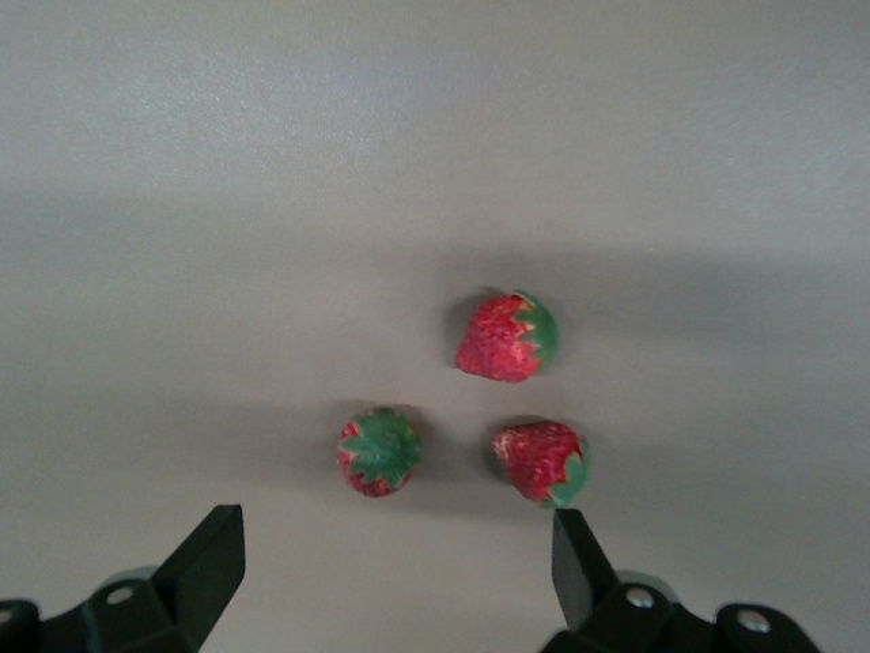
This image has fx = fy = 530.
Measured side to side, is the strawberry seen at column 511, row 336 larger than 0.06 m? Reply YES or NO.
NO
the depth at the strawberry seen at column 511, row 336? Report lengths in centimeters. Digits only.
17.6
